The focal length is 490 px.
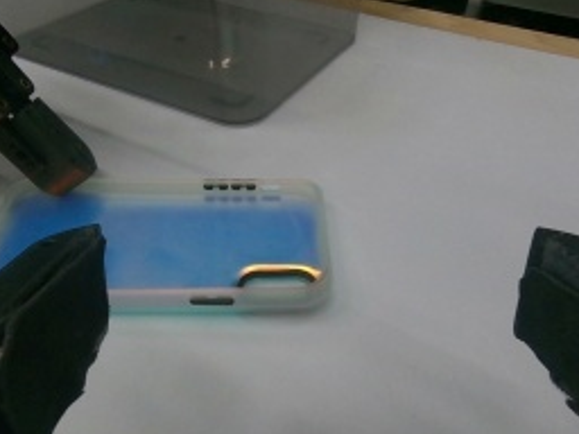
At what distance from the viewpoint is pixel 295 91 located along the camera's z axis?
310 millimetres

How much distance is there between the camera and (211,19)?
24.5cm

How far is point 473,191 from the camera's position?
0.802 ft

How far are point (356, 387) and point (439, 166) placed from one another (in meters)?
0.138

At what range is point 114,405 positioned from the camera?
0.155m

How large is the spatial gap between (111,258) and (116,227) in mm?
19

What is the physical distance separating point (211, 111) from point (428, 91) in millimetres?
140

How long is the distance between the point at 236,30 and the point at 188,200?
0.088 metres

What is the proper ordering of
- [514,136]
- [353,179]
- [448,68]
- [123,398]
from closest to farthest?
[123,398] < [353,179] < [514,136] < [448,68]

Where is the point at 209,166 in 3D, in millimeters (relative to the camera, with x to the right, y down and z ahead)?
(-42, -26, 254)

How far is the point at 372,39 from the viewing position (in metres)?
0.380

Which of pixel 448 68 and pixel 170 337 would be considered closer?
pixel 170 337

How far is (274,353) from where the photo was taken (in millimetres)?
173

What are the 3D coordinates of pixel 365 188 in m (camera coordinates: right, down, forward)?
(0.037, -0.014, 0.244)

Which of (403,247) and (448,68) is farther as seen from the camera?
(448,68)

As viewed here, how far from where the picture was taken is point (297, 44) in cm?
29.0

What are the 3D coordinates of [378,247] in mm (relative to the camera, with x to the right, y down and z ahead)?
(38, 13, 213)

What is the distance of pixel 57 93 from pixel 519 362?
292 millimetres

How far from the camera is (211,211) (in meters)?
0.227

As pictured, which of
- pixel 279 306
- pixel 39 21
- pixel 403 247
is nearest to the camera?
pixel 279 306

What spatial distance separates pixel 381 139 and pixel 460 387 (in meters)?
0.150

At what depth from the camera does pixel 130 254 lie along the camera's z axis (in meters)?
0.206

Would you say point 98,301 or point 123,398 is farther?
point 123,398
